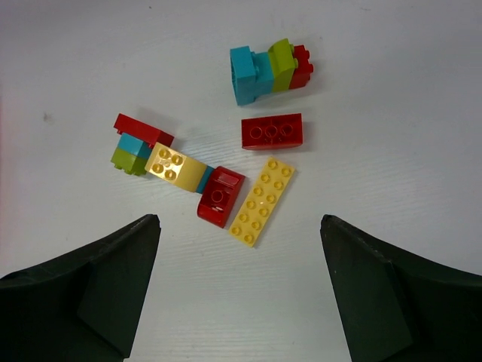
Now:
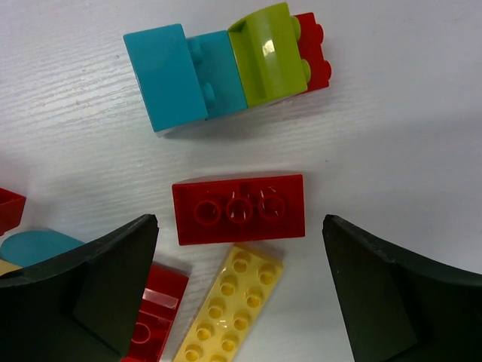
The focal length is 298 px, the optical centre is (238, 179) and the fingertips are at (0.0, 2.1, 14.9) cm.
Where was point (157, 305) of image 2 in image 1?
[227, 181]
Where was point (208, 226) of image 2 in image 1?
[256, 139]
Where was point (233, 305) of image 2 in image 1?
[266, 189]
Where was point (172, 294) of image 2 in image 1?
[235, 176]
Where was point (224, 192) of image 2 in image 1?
[264, 122]
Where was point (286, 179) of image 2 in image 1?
[293, 116]
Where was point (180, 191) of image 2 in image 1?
[244, 122]
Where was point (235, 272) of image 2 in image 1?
[268, 168]
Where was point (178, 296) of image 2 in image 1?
[238, 178]
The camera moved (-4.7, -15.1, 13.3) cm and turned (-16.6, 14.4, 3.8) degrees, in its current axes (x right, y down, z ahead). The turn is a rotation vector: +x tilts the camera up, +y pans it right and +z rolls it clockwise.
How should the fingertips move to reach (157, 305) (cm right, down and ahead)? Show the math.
Same point in image 1: (227, 181)
Lens distortion: small
Without the rotation = (227, 181) rotated by (16.6, -14.4, -3.8) degrees = (144, 94)
Parallax in y = 94 - 305 = -211 px
Pixels from centre = 94 - 179 = -85 px
Depth = (focal length * move down - pixels from centre * move ahead) / parallax = (298 * (-15.1) - (-85) * 13.3) / (-211) = (-4499.8 - (-1130.5)) / (-211) = -3369.3 / (-211) = 16.0 cm
Right of the camera = (x - centre x) * depth / focal length = (157 - 238) * 16.0 / 298 = -4.3 cm
Down from the camera = (y - centre y) * depth / focal length = (305 - 179) * 16.0 / 298 = 6.8 cm
Offset = (right, down, depth) - fingertips = (-4.3, 6.8, 16.0) - (0.0, 2.1, 14.9) = (-4.3, 4.7, 1.1) cm
If I closed now, would that point be between the fingertips? no
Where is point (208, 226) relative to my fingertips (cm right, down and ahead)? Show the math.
Same point in image 1: (256, 139)
Lens distortion: small
Without the rotation = (256, 139) rotated by (16.6, -14.4, -3.8) degrees = (172, 44)
Parallax in y = 44 - 226 = -182 px
Pixels from centre = 44 - 179 = -135 px
Depth = (focal length * move down - pixels from centre * move ahead) / parallax = (298 * (-15.1) - (-135) * 13.3) / (-182) = (-4499.8 - (-1795.5)) / (-182) = -2704.3 / (-182) = 14.9 cm
Right of the camera = (x - centre x) * depth / focal length = (208 - 238) * 14.9 / 298 = -1.5 cm
Down from the camera = (y - centre y) * depth / focal length = (226 - 179) * 14.9 / 298 = 2.4 cm
Offset = (right, down, depth) - fingertips = (-1.5, 2.4, 14.9) - (0.0, 2.1, 14.9) = (-1.5, 0.3, 0.0) cm
If I closed now, would that point be between the fingertips? yes
